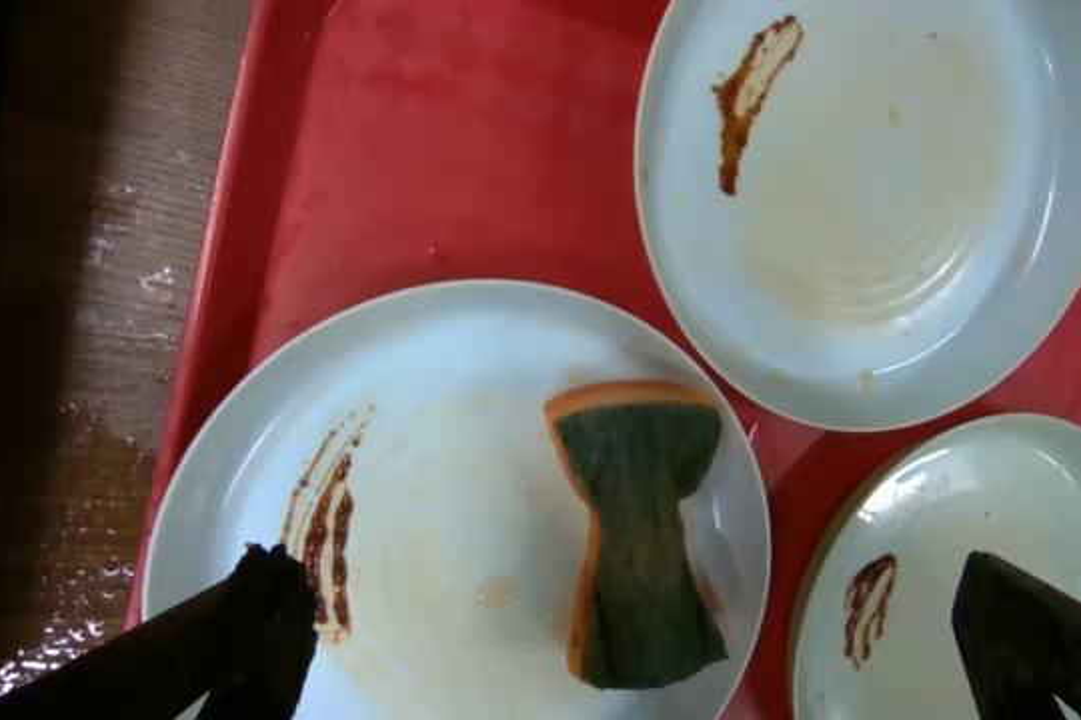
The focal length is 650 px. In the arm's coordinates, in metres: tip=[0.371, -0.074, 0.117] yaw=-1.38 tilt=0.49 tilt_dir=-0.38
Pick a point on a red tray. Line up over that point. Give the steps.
Red tray: pixel (473, 163)
Where the gripper would land: (525, 443)
Offset right in the image ≈ -0.017 m
Offset up in the image ≈ 0.091 m
Image right, in the arm's axes = (cos(yaw), sin(yaw)) = (cos(-1.38), sin(-1.38)) = (0.190, -0.982)
Image up, in the arm's axes = (-sin(yaw), cos(yaw)) = (0.982, 0.190)
Move = offset right × image right + offset up × image up = -0.017 × (0.190, -0.982) + 0.091 × (0.982, 0.190) = (0.086, 0.034) m
Goal = tip + move = (0.371, -0.074) + (0.086, 0.034) = (0.457, -0.040) m
Length of the move = √(0.086² + 0.034²) = 0.092 m
Lined up before the move (within 0.02 m)? 0.092 ≥ 0.02, so no
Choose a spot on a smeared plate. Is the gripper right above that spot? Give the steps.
Smeared plate: pixel (435, 461)
Where the gripper would land: (525, 443)
Offset right in the image ≈ -0.029 m
Offset up in the image ≈ -0.005 m
Image right, in the arm's axes = (cos(yaw), sin(yaw)) = (cos(-1.38), sin(-1.38)) = (0.190, -0.982)
Image up, in the arm's axes = (-sin(yaw), cos(yaw)) = (0.982, 0.190)
Move = offset right × image right + offset up × image up = -0.029 × (0.190, -0.982) + (-0.005) × (0.982, 0.190) = (-0.010, 0.028) m
Goal = tip + move = (0.371, -0.074) + (-0.010, 0.028) = (0.361, -0.046) m
Length of the move = √((-0.010)² + 0.028²) = 0.030 m
Lined up (within 0.02 m)? 0.030 ≥ 0.02, so no
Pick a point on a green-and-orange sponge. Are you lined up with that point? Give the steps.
Green-and-orange sponge: pixel (637, 531)
Where the gripper would land: (525, 443)
Offset right in the image ≈ 0.030 m
Offset up in the image ≈ -0.023 m
Image right, in the arm's axes = (cos(yaw), sin(yaw)) = (cos(-1.38), sin(-1.38)) = (0.190, -0.982)
Image up, in the arm's axes = (-sin(yaw), cos(yaw)) = (0.982, 0.190)
Move = offset right × image right + offset up × image up = 0.030 × (0.190, -0.982) + (-0.023) × (0.982, 0.190) = (-0.017, -0.034) m
Goal = tip + move = (0.371, -0.074) + (-0.017, -0.034) = (0.354, -0.108) m
Length of the move = √((-0.017)² + (-0.034)²) = 0.038 m
Lined up (within 0.02 m)? 0.038 ≥ 0.02, so no
